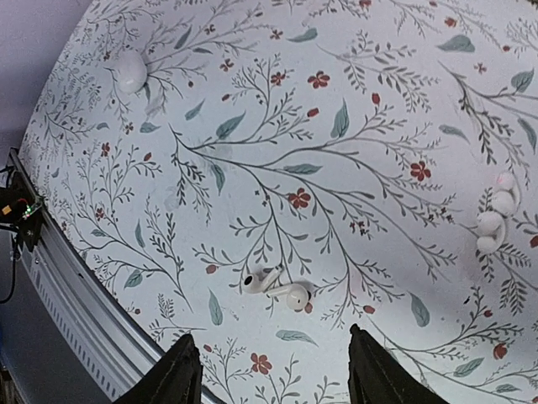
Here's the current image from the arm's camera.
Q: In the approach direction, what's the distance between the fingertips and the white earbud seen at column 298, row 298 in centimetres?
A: 8.3 cm
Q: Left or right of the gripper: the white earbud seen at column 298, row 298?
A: right
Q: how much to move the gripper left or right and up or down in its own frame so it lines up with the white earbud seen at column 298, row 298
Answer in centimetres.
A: 1.9 cm to the right and 5.7 cm down
